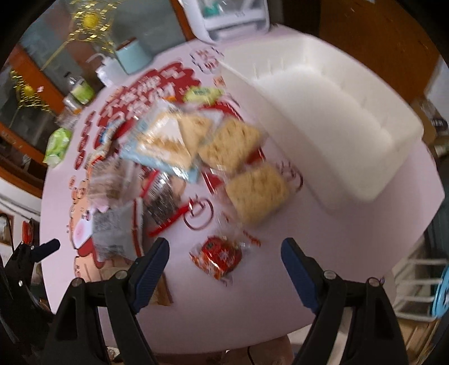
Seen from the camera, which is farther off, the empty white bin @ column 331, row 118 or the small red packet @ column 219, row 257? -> the empty white bin
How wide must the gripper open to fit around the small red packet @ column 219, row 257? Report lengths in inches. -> 1.8 inches
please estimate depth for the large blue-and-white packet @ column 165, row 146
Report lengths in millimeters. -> 234 millimeters
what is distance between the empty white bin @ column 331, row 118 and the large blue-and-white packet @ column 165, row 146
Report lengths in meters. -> 0.280 meters
